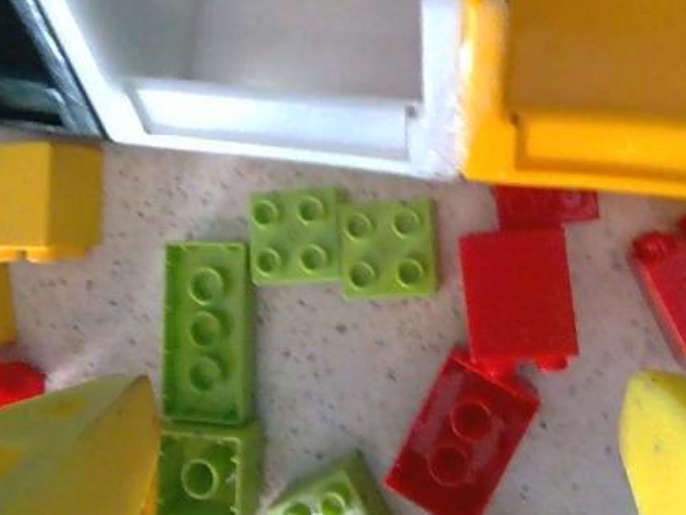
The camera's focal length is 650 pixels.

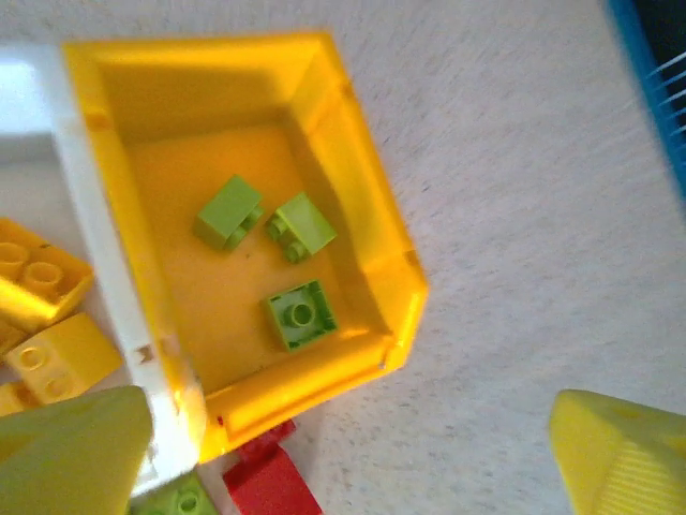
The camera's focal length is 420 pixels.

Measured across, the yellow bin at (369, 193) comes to 12.1cm.
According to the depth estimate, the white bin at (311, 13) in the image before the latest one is 24.0cm from the camera.
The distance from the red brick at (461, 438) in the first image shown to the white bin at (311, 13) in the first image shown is 15.6cm.
